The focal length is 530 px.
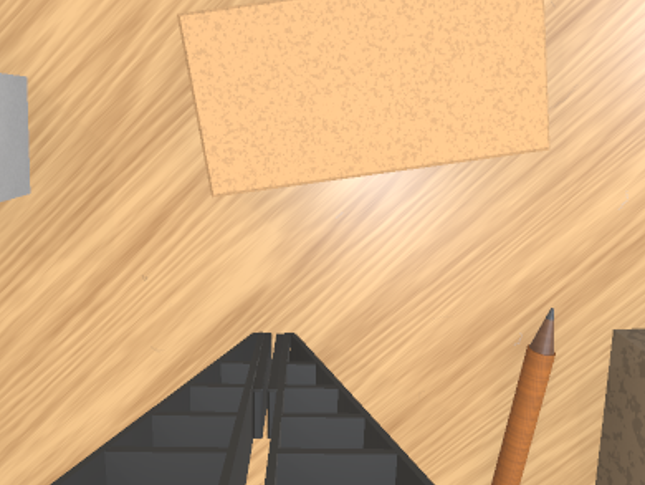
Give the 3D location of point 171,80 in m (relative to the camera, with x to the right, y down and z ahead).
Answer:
(-0.041, -0.044, 0.144)

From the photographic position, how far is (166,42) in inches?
5.59

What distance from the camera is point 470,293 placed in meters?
0.160

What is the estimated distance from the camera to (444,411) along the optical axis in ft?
0.555

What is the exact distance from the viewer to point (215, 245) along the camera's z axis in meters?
0.155

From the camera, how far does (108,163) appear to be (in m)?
0.149

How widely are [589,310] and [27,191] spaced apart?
169mm

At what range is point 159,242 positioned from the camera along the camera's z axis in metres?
0.155

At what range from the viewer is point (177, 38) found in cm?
14.2

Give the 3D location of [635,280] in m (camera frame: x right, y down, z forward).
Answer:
(0.095, 0.012, 0.160)

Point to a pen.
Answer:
(518, 434)

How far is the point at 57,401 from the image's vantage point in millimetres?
166

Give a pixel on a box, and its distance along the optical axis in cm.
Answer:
[369,80], 12.4 cm

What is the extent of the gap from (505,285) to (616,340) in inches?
1.52

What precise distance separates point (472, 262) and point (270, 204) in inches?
2.45
